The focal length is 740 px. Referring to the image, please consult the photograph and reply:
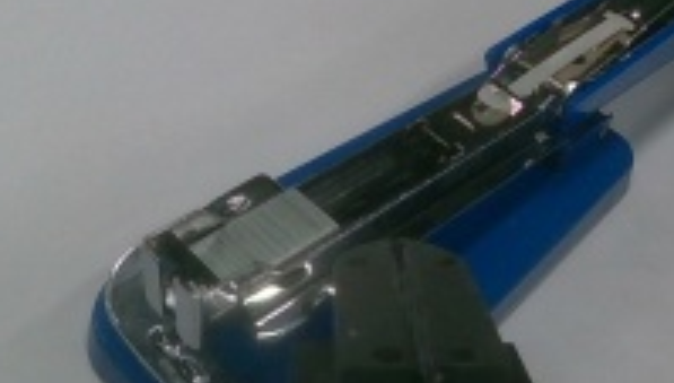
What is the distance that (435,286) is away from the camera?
9.4cm

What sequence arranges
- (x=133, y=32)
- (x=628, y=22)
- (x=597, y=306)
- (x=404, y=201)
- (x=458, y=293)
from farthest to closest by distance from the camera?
1. (x=133, y=32)
2. (x=628, y=22)
3. (x=597, y=306)
4. (x=404, y=201)
5. (x=458, y=293)

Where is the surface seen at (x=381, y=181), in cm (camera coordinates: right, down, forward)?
(0.8, -0.2, 14.0)

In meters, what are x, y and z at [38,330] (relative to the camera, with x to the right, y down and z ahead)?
(-0.060, 0.028, 0.144)

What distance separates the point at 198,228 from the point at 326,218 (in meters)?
0.022

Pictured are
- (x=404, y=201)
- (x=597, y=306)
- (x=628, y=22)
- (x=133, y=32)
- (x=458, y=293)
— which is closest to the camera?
(x=458, y=293)

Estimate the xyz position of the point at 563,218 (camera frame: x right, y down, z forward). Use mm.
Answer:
(52, 7, 170)

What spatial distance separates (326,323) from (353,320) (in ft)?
0.080

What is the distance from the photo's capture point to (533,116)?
0.527 feet

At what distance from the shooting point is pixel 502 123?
0.518ft

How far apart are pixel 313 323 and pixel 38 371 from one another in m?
0.062

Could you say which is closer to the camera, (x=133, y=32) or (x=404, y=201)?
(x=404, y=201)

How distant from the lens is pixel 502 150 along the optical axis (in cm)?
15.8

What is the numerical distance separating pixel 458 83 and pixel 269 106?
57 millimetres

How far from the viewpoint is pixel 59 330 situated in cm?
14.5

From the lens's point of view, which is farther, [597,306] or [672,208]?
[672,208]

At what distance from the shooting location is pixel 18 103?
0.190 metres

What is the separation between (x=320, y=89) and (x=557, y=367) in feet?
0.327

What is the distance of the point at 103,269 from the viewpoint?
156mm

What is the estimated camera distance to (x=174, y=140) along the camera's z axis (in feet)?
0.613

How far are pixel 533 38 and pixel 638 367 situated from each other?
7.9 centimetres

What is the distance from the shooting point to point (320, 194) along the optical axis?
0.134 meters

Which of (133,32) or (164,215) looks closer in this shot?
(164,215)
